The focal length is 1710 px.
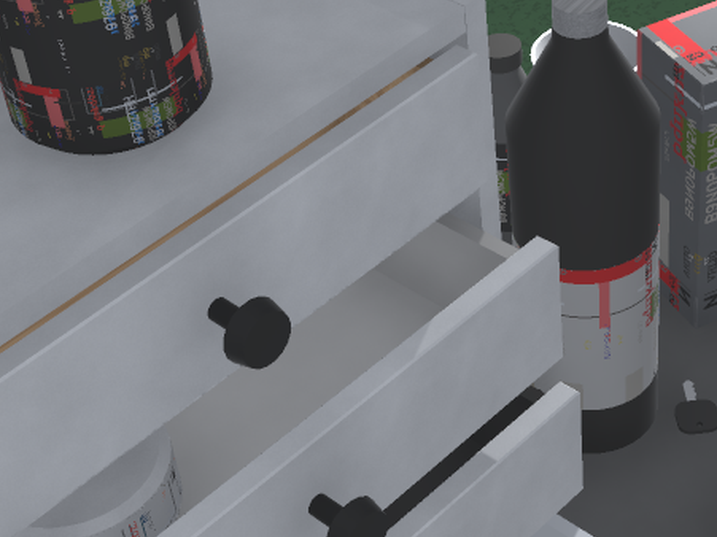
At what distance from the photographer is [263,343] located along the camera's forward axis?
0.631 m

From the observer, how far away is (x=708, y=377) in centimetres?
112.3

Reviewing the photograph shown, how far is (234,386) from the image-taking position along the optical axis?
2.568 feet

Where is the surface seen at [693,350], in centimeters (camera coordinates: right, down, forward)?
(22.6, 5.5, 114.4)

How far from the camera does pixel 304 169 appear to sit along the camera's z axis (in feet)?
2.145

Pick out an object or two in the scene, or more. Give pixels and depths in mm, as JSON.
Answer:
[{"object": "bottle", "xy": [593, 213], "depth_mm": 955}]

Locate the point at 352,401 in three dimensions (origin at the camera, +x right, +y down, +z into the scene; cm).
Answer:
(-0.3, 5.2, 67.4)

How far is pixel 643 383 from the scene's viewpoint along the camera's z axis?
1.060 metres

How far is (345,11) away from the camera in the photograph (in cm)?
70.9

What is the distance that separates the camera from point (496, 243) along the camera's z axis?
756 millimetres

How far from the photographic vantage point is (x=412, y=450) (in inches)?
28.14
